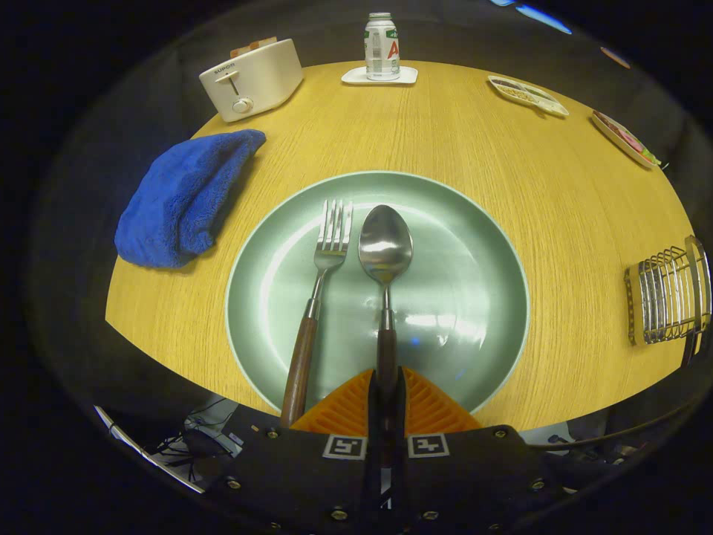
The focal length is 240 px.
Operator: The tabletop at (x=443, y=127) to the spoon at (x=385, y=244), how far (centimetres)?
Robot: 20
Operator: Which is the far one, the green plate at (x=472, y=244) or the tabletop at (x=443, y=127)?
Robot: tabletop
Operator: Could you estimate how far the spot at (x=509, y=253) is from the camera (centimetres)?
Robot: 13
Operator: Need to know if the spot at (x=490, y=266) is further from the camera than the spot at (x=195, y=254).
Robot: no
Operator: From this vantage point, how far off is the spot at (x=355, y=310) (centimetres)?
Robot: 15
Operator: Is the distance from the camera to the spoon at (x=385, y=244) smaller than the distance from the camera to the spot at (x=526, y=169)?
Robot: yes
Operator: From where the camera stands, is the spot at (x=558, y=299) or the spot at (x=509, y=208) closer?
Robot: spot at (x=558, y=299)
